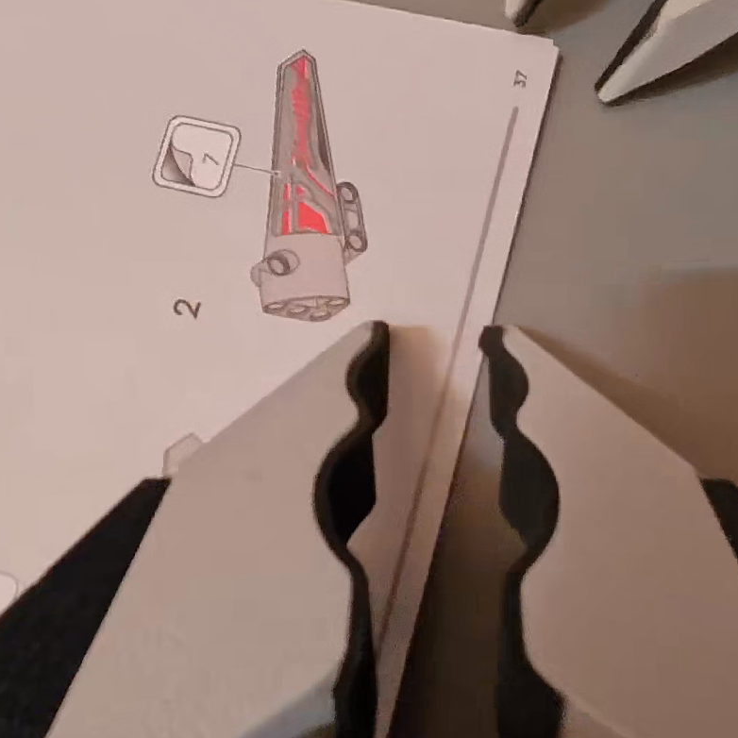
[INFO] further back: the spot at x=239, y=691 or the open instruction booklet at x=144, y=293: the open instruction booklet at x=144, y=293
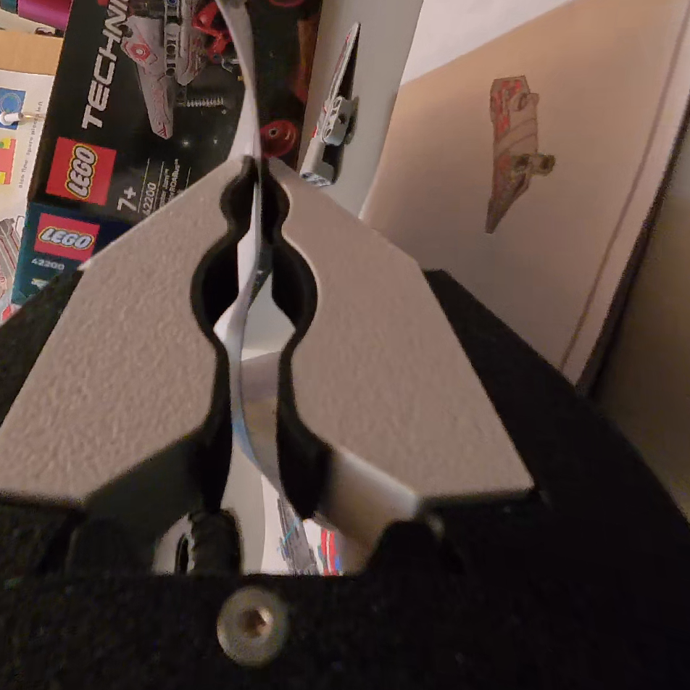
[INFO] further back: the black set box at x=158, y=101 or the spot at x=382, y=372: the black set box at x=158, y=101
